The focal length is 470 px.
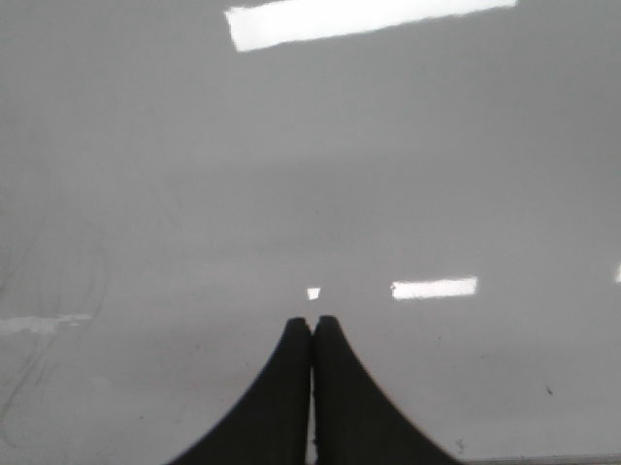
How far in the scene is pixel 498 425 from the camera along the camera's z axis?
0.618ft

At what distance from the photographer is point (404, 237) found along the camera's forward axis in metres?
0.196

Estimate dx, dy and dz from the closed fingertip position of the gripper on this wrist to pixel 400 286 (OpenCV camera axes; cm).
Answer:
(3.5, -0.6, 7.7)

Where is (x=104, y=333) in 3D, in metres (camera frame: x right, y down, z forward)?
(-0.090, 0.048, 0.205)

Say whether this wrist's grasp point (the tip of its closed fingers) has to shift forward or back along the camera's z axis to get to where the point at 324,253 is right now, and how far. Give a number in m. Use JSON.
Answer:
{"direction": "forward", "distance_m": 0.081}

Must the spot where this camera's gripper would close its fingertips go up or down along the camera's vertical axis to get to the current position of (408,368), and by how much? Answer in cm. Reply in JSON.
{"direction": "down", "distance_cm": 2.7}

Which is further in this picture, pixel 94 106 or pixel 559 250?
pixel 94 106

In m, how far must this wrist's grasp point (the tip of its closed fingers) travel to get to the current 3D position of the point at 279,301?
0.083

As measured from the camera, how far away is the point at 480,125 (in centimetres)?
19.5

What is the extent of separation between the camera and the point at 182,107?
208 mm

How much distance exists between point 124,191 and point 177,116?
0.040 m

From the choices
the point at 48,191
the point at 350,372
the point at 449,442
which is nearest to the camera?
the point at 350,372

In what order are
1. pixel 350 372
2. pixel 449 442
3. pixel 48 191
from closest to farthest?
pixel 350 372, pixel 449 442, pixel 48 191

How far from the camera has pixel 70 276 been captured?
8.19 inches

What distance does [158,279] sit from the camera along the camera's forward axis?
204 millimetres

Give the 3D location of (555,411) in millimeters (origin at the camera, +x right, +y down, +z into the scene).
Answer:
(94, 74, 187)

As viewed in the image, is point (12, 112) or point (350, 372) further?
point (12, 112)

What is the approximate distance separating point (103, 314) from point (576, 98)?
21.6 cm

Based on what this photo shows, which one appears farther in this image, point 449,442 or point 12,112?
point 12,112

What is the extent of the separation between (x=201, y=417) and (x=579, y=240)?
0.169 m

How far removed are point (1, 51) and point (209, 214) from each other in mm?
123

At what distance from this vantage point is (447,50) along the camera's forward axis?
198 millimetres

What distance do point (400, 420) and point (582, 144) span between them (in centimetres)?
16.3

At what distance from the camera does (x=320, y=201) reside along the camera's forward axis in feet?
0.655

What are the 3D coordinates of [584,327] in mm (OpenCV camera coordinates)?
(106, 41, 187)

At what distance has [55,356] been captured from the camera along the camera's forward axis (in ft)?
0.677

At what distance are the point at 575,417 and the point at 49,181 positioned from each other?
23.9cm
